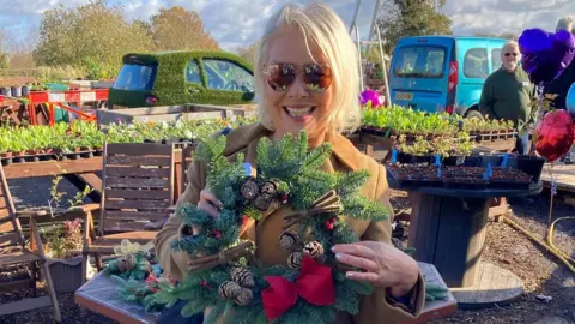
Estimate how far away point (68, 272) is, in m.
4.246
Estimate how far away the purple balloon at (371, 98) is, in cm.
773.0
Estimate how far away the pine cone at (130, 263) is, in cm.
276.6
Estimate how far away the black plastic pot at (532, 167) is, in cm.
419.9
